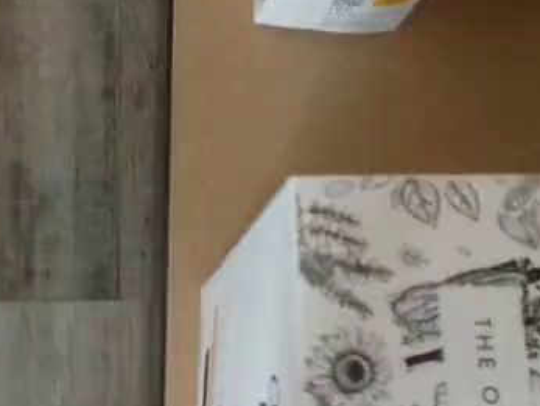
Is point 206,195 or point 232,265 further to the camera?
point 206,195

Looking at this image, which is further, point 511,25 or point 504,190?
point 511,25

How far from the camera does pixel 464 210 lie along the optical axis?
0.171 meters

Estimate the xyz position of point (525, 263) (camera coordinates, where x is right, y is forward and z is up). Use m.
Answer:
(0.045, 0.169, -0.011)

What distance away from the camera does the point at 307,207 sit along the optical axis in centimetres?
16.9

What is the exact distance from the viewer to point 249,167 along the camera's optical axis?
356 millimetres

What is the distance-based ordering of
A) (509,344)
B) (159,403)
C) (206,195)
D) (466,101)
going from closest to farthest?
(509,344) → (206,195) → (466,101) → (159,403)

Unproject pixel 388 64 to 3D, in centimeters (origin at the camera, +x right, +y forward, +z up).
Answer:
(4.7, 37.3, 5.5)

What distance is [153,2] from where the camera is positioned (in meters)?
0.442

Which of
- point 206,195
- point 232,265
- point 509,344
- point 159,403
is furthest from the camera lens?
point 159,403

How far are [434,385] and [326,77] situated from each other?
222 millimetres

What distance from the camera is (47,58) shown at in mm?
428

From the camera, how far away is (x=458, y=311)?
6.51 inches

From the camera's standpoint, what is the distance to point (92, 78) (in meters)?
0.429

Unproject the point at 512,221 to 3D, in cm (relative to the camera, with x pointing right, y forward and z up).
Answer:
(4.4, 17.1, -0.3)

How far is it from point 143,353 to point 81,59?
5.43 inches

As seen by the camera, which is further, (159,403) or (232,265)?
(159,403)

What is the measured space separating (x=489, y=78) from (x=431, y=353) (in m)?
0.237

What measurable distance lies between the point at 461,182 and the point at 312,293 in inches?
1.35

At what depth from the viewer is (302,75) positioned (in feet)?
1.204

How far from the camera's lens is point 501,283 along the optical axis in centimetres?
16.8

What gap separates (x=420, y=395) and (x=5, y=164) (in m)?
0.296

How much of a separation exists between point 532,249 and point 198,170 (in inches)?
7.83
